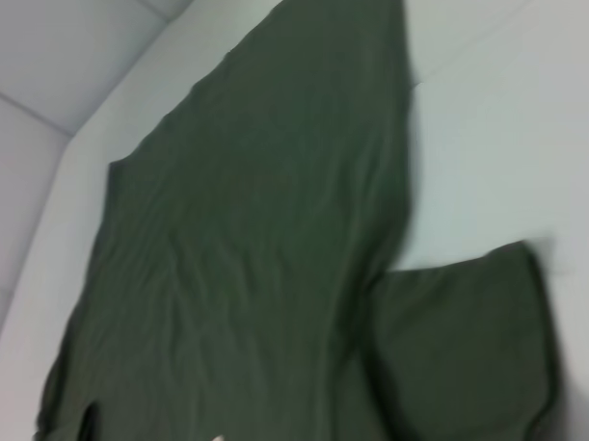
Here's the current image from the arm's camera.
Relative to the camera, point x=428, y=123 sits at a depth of 14.5 inches.
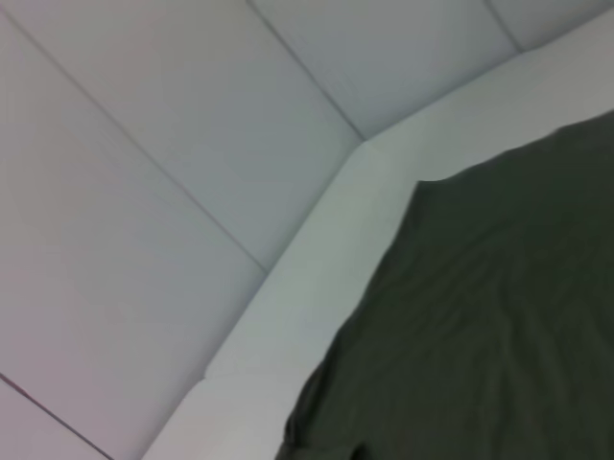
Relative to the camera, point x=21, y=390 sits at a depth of 30.4 inches.
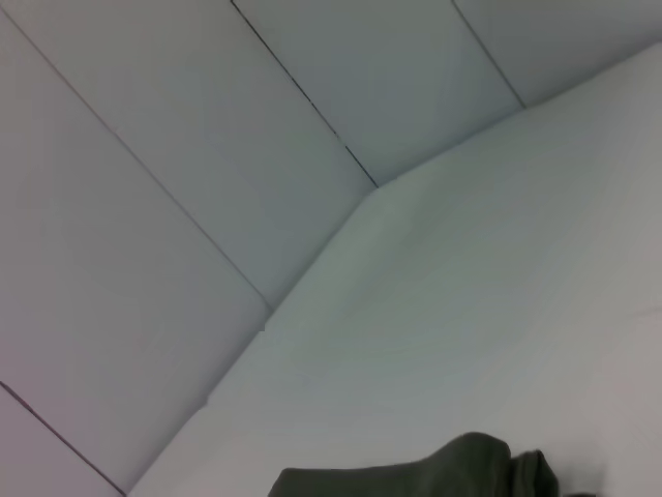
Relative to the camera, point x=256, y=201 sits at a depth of 45.1 inches.
